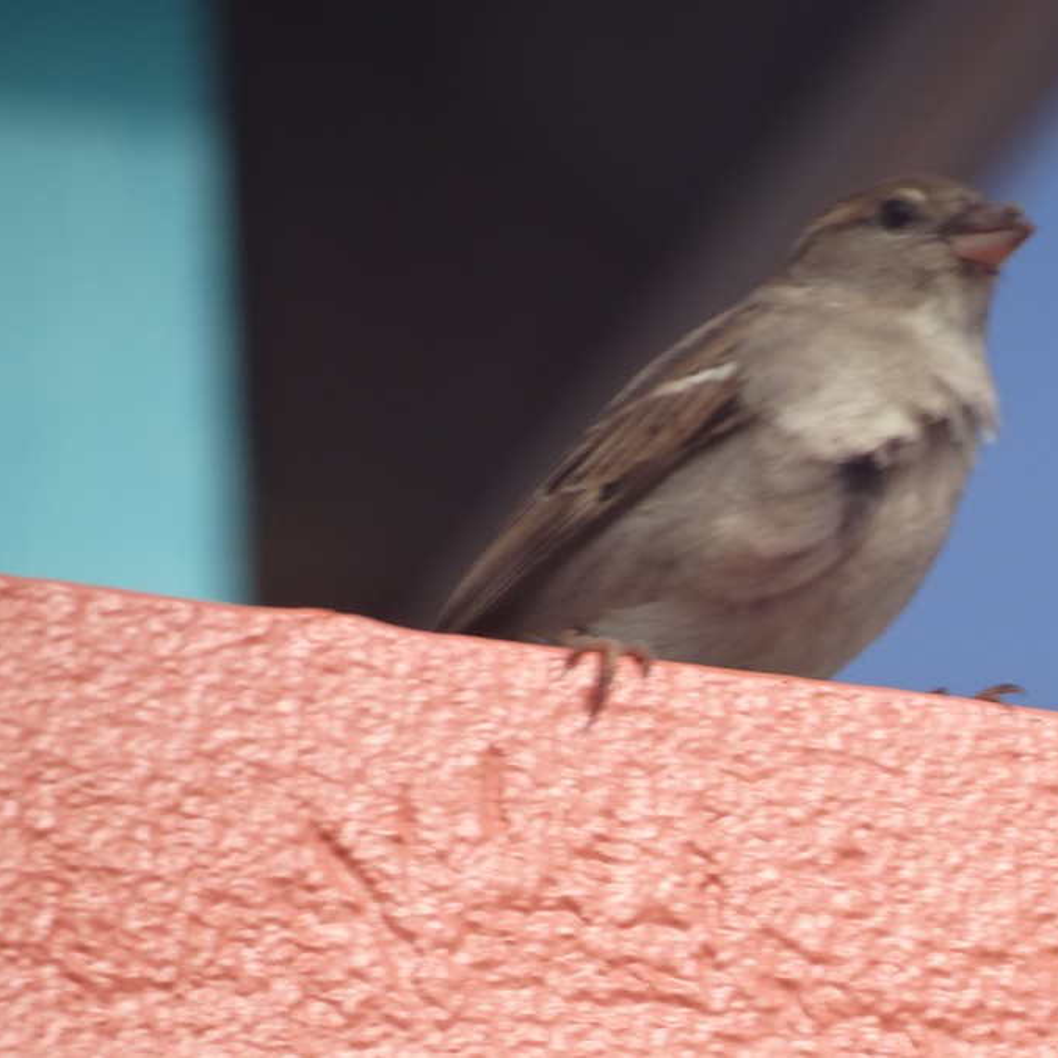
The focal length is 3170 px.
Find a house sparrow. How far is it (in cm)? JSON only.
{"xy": [771, 452], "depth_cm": 48.7}
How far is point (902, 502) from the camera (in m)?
0.489
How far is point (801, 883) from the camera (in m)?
0.378
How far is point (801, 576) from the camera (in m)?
0.483
